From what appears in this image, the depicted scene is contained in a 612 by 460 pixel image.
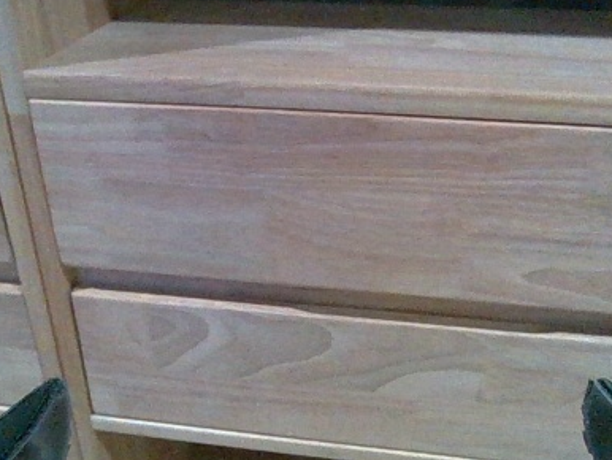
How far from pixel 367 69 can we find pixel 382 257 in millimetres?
127

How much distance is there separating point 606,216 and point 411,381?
0.188 metres

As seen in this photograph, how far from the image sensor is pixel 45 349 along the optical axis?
0.519 meters

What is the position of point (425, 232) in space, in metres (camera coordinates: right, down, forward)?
(0.079, 0.002, 0.427)

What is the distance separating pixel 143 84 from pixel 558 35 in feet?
1.129

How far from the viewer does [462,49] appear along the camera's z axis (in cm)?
47.7

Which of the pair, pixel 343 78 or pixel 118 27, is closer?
pixel 343 78

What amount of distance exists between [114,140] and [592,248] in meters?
0.322

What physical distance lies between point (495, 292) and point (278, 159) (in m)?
0.178

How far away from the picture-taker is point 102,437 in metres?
0.603

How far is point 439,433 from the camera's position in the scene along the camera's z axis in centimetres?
52.0

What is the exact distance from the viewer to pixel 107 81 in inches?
15.81

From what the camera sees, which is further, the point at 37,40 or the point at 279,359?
the point at 279,359

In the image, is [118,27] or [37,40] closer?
[37,40]

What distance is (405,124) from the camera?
15.47 inches

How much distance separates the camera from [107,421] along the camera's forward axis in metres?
0.561

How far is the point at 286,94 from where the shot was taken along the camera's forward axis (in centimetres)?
39.3

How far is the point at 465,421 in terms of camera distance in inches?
20.10

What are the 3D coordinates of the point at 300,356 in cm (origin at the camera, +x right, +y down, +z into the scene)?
(-0.5, 10.0, 49.6)

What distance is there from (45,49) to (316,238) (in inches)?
9.00

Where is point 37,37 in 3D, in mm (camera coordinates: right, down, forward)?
(-182, -130, 422)
